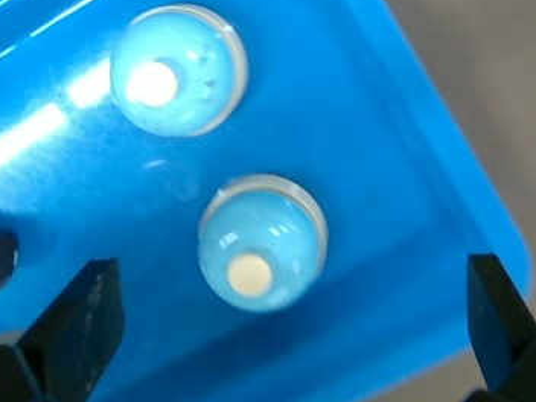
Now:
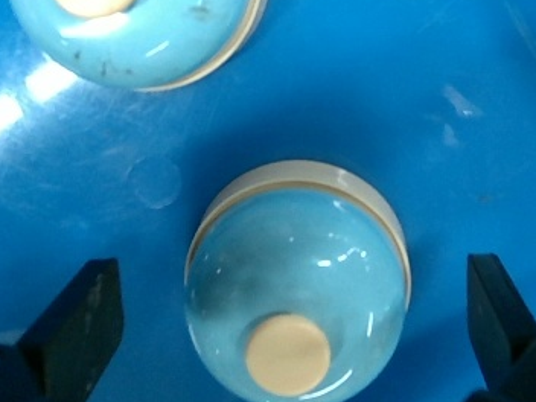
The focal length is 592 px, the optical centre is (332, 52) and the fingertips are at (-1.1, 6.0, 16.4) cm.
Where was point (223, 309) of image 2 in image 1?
[217, 254]
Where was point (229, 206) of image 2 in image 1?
[223, 200]
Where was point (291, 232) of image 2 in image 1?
[254, 212]
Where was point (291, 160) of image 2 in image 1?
[258, 173]
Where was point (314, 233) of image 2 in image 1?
[266, 213]
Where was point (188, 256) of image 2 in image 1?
[200, 227]
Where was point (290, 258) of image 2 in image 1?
[252, 227]
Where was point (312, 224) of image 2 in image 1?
[266, 208]
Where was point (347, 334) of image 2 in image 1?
[281, 267]
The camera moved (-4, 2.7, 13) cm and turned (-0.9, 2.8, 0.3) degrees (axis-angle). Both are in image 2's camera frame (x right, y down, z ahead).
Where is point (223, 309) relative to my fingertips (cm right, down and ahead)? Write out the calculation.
In image 1: (217, 254)
Lens distortion: small
With the camera's turn undone = (217, 254) rotated by (0.9, -2.8, -0.3) degrees = (188, 246)
Disparity in y = 246 - 309 = -63 px
Pixels from centre = 246 - 52 = 194 px
Depth = (focal length × move down - pixels from centre × move ahead) / disparity = (592 × 2.7 - 194 × 13) / (-63) = (1598.4 - 2522) / (-63) = -923.6 / (-63) = 14.7 cm
Right of the camera = (x - centre x) × depth / focal length = (223 - 332) × 14.7 / 592 = -2.7 cm
Down from the camera = (y - centre y) × depth / focal length = (309 - 52) × 14.7 / 592 = 6.4 cm
Offset = (right, down, depth) - fingertips = (-2.7, 6.4, 14.7) - (-1.1, 6.0, 16.4) = (-1.6, 0.4, -1.7) cm
Would the fingertips close on that exact spot? yes
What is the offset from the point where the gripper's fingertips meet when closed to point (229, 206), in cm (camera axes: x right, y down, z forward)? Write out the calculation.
In image 1: (223, 200)
Lens distortion: small
With the camera's turn undone = (223, 200) rotated by (0.9, -2.8, -0.3) degrees = (194, 192)
Disparity in x = 194 - 229 = -35 px
Pixels from centre = 194 - 332 = -138 px
Depth = (focal length × move right - pixels from centre × move ahead) / disparity = (592 × (-4) - (-138) × 13) / (-35) = (-2368 - (-1794)) / (-35) = -574 / (-35) = 16.4 cm
Right of the camera = (x - centre x) × depth / focal length = (229 - 332) × 16.4 / 592 = -2.9 cm
Down from the camera = (y - centre y) × depth / focal length = (206 - 52) × 16.4 / 592 = 4.3 cm
Offset = (right, down, depth) - fingertips = (-2.9, 4.3, 16.4) - (-1.1, 6.0, 16.4) = (-1.8, -1.7, 0.0) cm
Would the fingertips close on that exact spot? maybe
